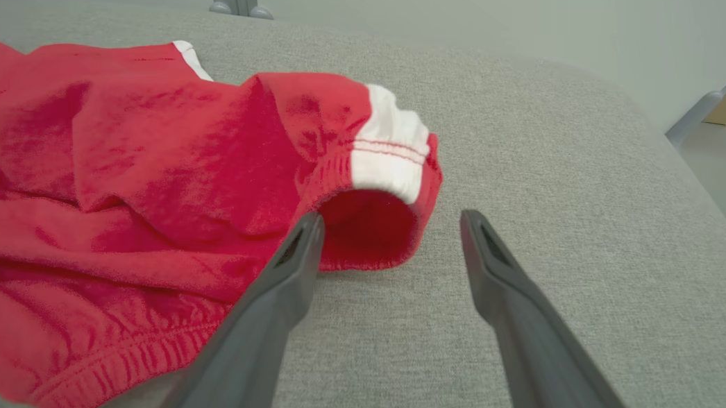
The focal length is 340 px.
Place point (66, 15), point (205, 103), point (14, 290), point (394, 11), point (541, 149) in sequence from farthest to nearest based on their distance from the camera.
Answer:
1. point (394, 11)
2. point (66, 15)
3. point (541, 149)
4. point (205, 103)
5. point (14, 290)

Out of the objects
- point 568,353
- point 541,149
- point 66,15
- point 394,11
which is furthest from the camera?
point 394,11

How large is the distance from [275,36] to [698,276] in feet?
1.23

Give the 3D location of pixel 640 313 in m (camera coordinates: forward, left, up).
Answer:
(0.190, -0.162, -0.064)

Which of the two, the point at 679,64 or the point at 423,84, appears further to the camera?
the point at 679,64

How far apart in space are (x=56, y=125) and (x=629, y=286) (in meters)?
0.33

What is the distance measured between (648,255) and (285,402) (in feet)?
0.78

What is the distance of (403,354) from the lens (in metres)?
0.16

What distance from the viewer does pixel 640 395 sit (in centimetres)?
16.4

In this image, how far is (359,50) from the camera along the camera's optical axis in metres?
0.31

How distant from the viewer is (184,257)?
16.0 cm

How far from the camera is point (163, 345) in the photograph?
141mm

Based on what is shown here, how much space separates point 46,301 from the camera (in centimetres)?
13.9

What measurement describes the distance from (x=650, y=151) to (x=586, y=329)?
0.707 ft

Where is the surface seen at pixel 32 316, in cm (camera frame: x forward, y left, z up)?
(13.3, 12.7, -4.3)

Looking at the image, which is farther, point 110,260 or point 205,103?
point 205,103

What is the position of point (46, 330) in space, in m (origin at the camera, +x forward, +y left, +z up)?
(0.131, 0.120, -0.048)

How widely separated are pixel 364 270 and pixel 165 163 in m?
0.11

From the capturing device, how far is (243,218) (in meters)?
0.17

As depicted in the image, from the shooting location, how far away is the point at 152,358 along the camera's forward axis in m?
0.14

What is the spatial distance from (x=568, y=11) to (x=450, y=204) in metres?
0.56

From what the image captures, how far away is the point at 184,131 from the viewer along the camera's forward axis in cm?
17.5

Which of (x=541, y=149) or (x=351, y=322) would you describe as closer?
(x=351, y=322)
